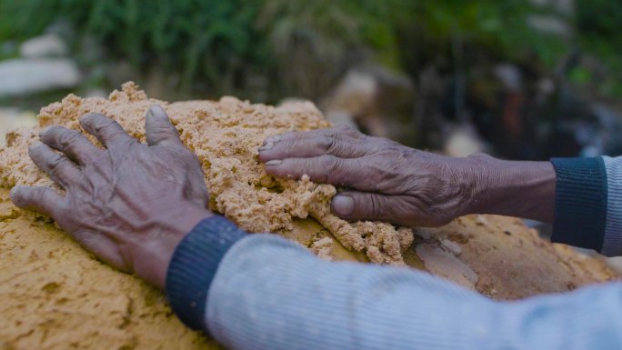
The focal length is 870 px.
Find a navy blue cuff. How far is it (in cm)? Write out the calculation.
Position in the image: (198, 267)
Opposite edges: (179, 318), (219, 215)
Apparent size = √((219 - 179)² + (318 - 215)²) = 110 px
Actual size ≈ 8.5 cm
Distance from the camera = focal length · actual size / apparent size = 870 · 8.5 / 110 = 67.2 cm
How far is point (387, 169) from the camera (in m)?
0.816
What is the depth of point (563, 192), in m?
0.855
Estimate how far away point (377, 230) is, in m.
0.817
